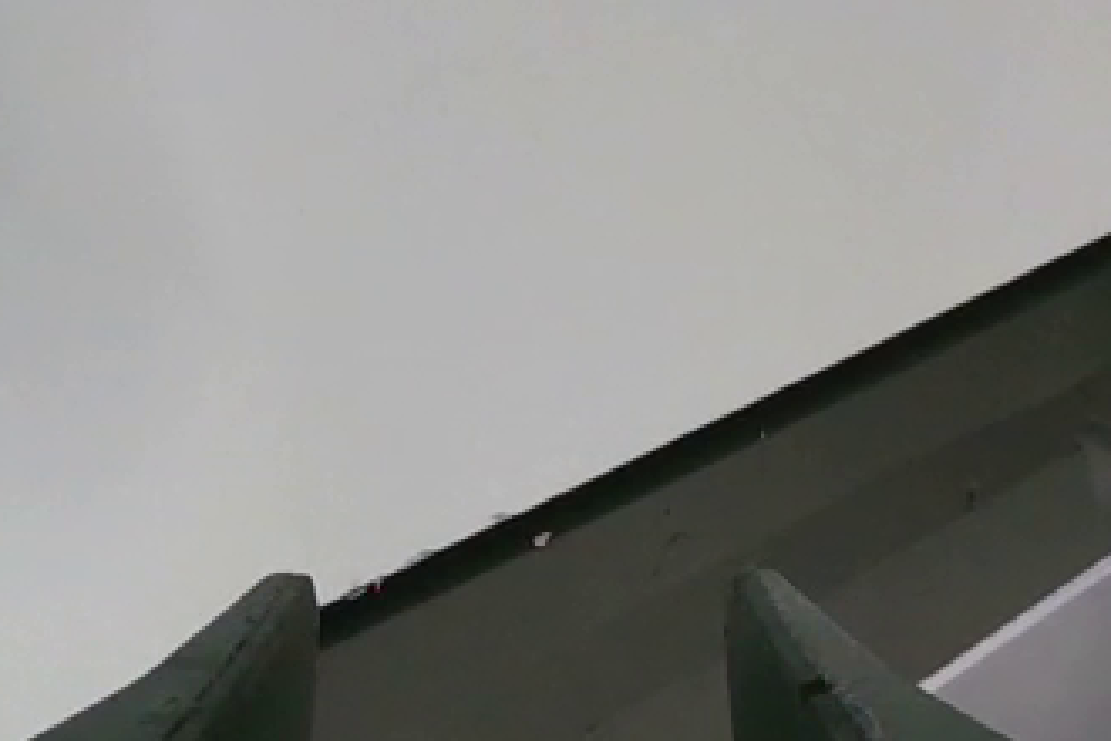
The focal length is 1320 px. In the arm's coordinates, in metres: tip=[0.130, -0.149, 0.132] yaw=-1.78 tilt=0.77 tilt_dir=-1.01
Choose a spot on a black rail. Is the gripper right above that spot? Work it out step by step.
Black rail: at (860, 459)
Going straight down, the gripper lands at: (138, 328)
Offset right in the image: about 0.208 m
Offset up in the image: about -0.078 m
Image right, in the arm's axes = (cos(yaw), sin(yaw)) = (cos(-1.78), sin(-1.78)) = (-0.208, -0.978)
Image up, in the arm's axes = (-sin(yaw), cos(yaw)) = (0.978, -0.208)
Move = offset right * image right + offset up * image up = 0.208 * (-0.208, -0.978) + (-0.078) * (0.978, -0.208) = (-0.120, -0.187) m
New position = tip + move = (0.130, -0.149) + (-0.120, -0.187) = (0.010, -0.336) m
Length of the move = sqrt((-0.120)^2 + (-0.187)^2) = 0.222 m
Lined up (within 0.02 m)? 0.222 >= 0.02, so no
